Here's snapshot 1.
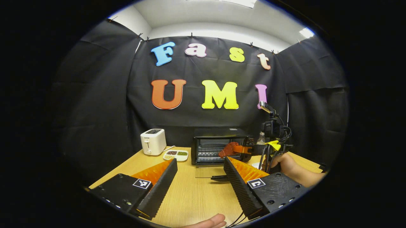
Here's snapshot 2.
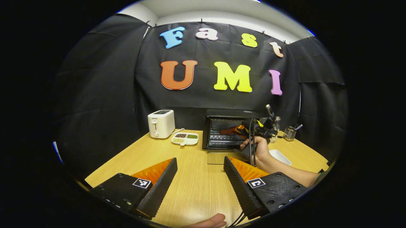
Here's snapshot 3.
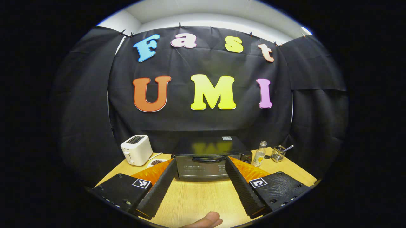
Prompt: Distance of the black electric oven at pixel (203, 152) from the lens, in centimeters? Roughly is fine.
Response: About 35 cm.

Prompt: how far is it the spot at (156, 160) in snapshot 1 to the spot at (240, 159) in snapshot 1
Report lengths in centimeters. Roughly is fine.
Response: About 48 cm.

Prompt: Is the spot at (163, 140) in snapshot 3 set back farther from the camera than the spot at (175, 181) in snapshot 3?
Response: Yes.

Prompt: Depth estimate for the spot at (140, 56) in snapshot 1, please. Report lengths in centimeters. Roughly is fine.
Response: About 70 cm.

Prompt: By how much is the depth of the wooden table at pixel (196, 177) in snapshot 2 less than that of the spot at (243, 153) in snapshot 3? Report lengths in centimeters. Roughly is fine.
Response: 5 cm.

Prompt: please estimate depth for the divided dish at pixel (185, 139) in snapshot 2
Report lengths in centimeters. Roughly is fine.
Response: About 54 cm.

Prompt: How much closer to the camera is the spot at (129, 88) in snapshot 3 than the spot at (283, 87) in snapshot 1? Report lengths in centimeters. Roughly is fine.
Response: 24 cm.

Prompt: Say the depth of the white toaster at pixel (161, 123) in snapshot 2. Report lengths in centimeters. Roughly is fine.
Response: About 52 cm.

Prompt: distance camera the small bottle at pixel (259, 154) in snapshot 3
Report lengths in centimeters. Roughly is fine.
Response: About 42 cm.

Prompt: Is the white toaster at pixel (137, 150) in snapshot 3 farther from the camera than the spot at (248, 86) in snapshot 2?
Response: No.

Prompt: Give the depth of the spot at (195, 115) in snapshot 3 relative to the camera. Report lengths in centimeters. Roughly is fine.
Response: About 68 cm.

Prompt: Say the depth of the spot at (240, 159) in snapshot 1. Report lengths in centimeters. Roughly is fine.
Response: About 48 cm.

